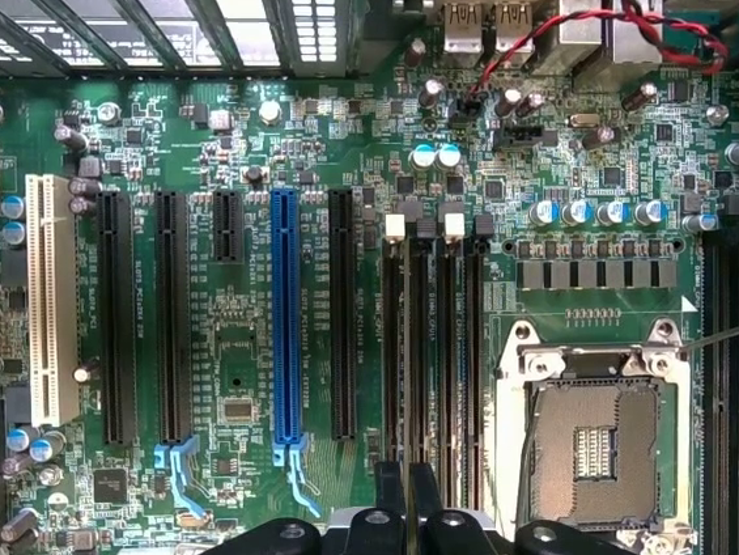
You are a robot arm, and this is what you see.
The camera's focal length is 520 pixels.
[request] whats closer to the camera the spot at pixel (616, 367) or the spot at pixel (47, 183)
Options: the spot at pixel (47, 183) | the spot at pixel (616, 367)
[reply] the spot at pixel (47, 183)
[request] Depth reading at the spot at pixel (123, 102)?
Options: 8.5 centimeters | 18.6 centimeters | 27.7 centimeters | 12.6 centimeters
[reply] 18.6 centimeters
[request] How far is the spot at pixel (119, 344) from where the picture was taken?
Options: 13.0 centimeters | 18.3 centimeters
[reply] 18.3 centimeters
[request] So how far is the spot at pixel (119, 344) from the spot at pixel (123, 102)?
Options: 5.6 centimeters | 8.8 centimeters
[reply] 8.8 centimeters
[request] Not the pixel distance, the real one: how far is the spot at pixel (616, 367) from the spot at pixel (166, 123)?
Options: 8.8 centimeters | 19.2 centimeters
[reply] 19.2 centimeters
